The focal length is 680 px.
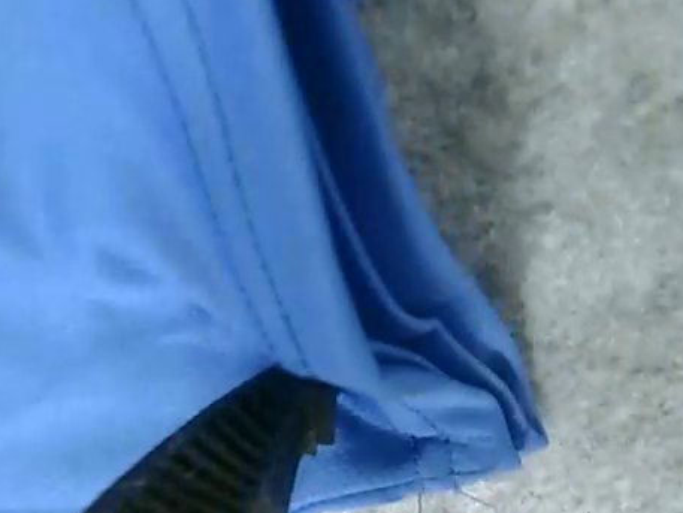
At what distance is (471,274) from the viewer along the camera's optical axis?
110 mm

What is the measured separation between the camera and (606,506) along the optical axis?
139 mm

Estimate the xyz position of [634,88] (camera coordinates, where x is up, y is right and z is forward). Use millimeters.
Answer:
(23, 41, 94)

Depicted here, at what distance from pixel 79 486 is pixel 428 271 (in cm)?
8.3

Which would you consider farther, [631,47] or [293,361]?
[293,361]

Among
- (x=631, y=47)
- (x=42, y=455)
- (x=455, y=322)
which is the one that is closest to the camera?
(x=631, y=47)

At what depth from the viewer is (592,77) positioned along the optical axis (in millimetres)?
94

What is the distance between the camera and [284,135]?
0.09 m

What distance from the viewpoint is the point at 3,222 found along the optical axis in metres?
0.11

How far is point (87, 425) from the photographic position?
5.10 inches

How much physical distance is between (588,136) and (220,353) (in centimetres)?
7.1

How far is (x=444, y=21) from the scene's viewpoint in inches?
3.57

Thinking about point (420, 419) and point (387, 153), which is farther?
point (420, 419)

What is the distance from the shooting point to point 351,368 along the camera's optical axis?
0.369ft

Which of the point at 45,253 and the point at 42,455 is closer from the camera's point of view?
the point at 45,253

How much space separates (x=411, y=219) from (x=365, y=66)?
2.4 centimetres

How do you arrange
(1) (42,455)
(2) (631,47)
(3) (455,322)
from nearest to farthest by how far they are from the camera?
(2) (631,47) → (3) (455,322) → (1) (42,455)

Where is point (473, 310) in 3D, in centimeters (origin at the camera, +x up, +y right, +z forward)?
(-0.9, 2.2, 11.2)

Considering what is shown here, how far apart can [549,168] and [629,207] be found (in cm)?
1.5

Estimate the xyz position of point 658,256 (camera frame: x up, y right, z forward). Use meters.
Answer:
(0.000, 0.051, 0.107)

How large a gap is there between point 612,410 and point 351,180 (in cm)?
6.8

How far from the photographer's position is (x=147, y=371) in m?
0.12

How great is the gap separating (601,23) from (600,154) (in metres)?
0.02
